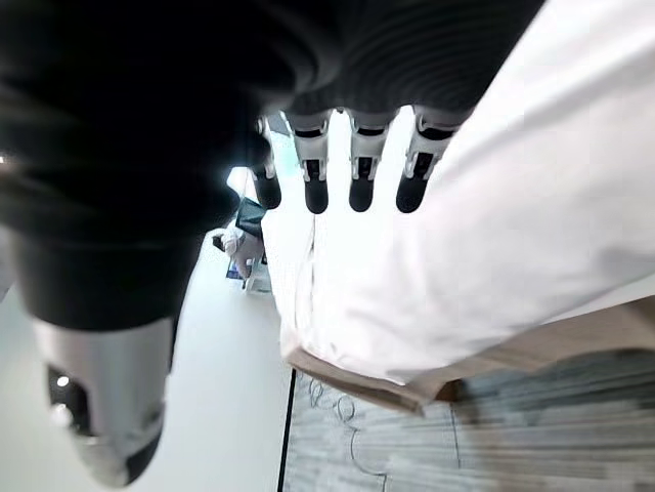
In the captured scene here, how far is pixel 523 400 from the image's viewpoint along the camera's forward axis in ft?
2.58

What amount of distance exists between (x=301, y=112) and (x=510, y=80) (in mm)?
179

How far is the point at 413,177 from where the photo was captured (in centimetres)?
14.1

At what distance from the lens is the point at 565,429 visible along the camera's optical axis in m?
0.68

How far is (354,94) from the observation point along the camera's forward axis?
8.0cm

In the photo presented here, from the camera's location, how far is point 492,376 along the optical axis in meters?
0.89

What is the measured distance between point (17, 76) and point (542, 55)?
0.24 m

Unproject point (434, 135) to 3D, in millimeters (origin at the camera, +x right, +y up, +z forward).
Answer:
(40, 41, 105)

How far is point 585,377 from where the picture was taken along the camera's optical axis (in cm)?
67.2

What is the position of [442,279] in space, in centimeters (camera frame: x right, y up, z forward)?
(11.3, -1.5, 27.8)

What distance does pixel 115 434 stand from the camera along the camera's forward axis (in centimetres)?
8.1

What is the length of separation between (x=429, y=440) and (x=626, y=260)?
1.04 m

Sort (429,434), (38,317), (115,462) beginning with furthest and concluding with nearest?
1. (429,434)
2. (115,462)
3. (38,317)

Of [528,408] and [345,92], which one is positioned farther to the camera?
[528,408]

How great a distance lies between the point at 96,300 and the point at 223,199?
3.2 centimetres

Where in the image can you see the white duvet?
(511, 224)

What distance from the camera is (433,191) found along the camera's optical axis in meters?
0.26

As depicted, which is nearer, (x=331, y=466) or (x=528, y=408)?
(x=528, y=408)
